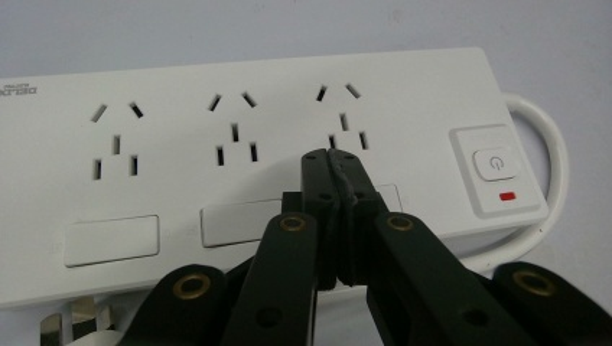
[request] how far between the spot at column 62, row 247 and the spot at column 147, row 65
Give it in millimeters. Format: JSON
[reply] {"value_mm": 95}
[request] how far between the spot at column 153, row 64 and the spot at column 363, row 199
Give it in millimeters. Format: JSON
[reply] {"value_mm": 136}
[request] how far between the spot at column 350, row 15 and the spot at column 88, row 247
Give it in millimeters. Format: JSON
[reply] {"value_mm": 168}
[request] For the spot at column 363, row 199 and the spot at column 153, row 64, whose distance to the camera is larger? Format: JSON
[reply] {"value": "spot at column 153, row 64"}
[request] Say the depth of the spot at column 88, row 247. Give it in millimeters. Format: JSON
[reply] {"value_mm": 104}
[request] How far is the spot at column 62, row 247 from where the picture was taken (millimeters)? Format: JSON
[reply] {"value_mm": 103}
